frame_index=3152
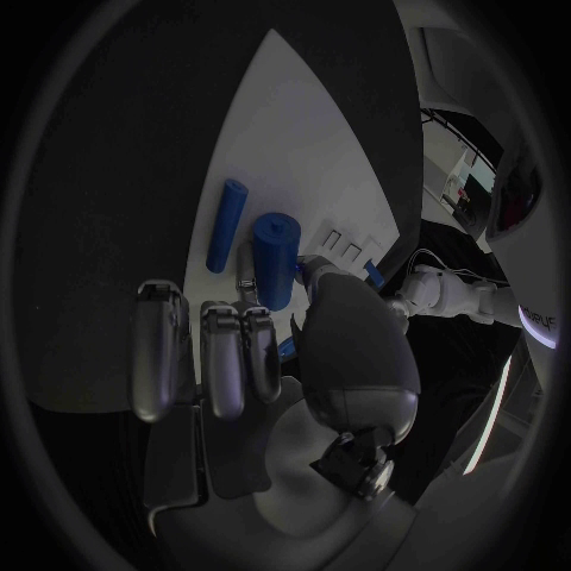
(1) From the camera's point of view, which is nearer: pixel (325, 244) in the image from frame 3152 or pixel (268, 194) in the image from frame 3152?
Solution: Pixel (268, 194) in the image from frame 3152.
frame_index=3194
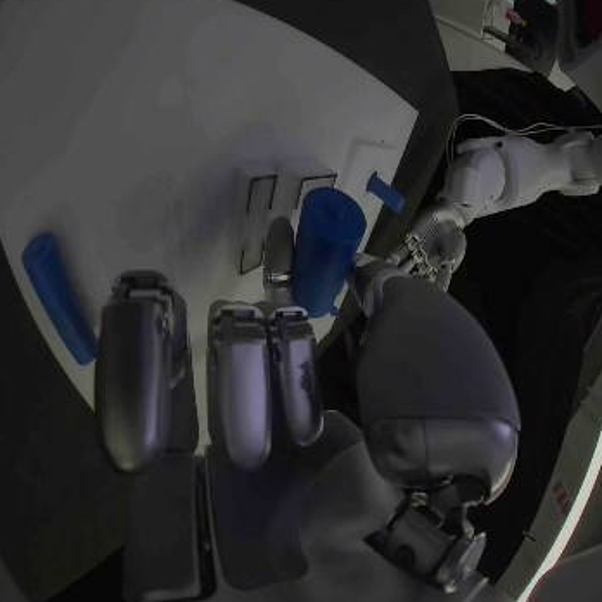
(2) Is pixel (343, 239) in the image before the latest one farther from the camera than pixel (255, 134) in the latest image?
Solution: Yes.
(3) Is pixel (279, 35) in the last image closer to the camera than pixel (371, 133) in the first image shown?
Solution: Yes.
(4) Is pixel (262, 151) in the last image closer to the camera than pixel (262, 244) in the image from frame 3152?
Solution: No.
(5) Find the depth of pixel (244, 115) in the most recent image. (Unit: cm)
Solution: ~10.0 centimetres.
